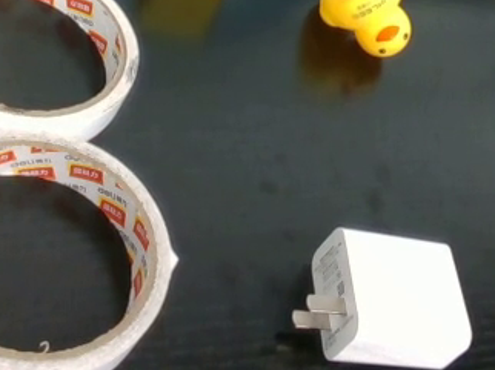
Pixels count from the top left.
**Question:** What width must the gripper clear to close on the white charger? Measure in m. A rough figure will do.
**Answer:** 0.06 m

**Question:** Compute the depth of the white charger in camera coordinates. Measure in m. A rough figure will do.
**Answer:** 0.35 m

